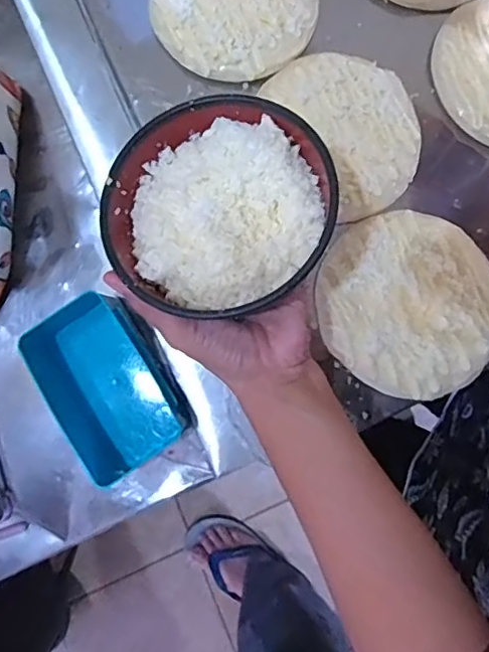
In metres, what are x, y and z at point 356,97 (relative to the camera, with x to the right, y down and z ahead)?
(0.095, -0.194, 0.448)

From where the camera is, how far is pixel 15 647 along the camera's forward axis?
1129 mm

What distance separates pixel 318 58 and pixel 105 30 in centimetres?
19.5

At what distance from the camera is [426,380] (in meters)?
0.454

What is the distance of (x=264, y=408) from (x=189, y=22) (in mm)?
325

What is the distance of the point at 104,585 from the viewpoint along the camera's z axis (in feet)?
4.075

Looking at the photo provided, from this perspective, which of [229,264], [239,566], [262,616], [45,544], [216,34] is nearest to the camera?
[229,264]

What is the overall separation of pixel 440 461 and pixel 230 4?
611 mm

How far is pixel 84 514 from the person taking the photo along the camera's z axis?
534mm

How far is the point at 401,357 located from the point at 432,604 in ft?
0.553

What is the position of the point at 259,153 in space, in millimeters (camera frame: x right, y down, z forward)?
(9, -110, 343)

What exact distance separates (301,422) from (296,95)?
10.26 inches

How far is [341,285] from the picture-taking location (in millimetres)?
452

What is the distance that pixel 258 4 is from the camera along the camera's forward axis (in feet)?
1.467

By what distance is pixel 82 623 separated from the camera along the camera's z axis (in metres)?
1.266

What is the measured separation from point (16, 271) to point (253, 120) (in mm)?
313

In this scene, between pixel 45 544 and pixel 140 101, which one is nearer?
pixel 140 101

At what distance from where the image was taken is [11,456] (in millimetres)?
533

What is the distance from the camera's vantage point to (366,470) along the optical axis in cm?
36.0

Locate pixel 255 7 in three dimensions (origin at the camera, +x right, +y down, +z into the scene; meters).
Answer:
(0.009, -0.276, 0.447)

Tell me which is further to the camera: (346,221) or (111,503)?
(111,503)

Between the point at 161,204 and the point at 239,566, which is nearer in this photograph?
the point at 161,204

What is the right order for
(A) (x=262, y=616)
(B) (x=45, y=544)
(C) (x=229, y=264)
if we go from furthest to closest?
(A) (x=262, y=616)
(B) (x=45, y=544)
(C) (x=229, y=264)
